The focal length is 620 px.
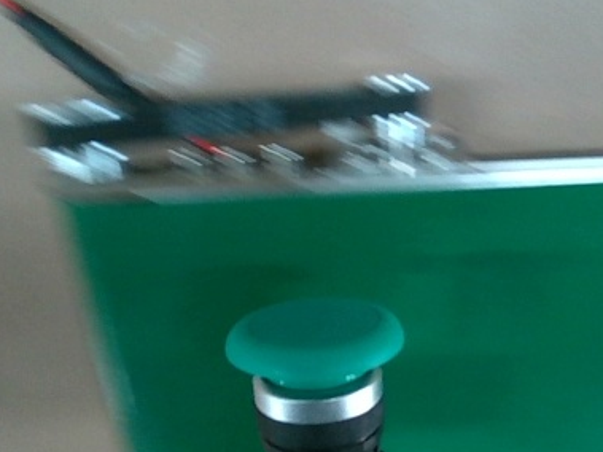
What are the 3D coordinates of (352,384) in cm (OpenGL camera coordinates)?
(1.1, -3.3, -12.6)

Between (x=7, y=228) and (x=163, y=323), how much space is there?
4.39 inches

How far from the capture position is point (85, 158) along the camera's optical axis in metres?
0.20

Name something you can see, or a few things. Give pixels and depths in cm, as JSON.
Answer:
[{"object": "green-capped button", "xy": [317, 413], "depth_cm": 12.3}]

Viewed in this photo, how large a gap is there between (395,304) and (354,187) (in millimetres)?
42

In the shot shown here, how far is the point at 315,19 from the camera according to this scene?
24.0 cm

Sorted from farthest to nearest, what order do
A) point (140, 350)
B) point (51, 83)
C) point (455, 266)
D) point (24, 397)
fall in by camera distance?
point (24, 397)
point (51, 83)
point (140, 350)
point (455, 266)

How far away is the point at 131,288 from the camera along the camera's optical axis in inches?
8.27

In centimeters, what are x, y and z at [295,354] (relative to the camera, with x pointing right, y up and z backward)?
(-0.1, -2.6, -12.6)

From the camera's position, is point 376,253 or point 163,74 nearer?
point 376,253

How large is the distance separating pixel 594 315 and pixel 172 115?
0.15 metres

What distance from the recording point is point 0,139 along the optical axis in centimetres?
26.9

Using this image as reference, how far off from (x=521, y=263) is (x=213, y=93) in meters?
0.14

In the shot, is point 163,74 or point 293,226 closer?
point 293,226

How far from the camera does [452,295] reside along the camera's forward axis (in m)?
0.20

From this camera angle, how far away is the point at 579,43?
0.23 m

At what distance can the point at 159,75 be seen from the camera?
25.3 cm

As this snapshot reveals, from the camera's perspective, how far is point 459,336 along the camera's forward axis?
0.20 m
